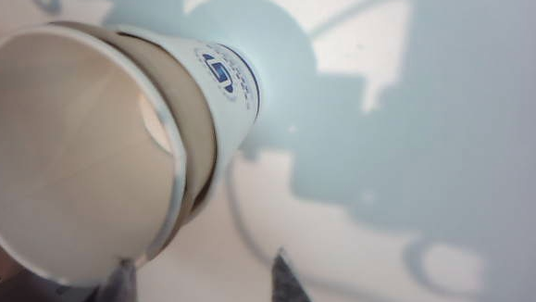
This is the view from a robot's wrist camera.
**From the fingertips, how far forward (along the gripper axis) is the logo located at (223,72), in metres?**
0.074 meters

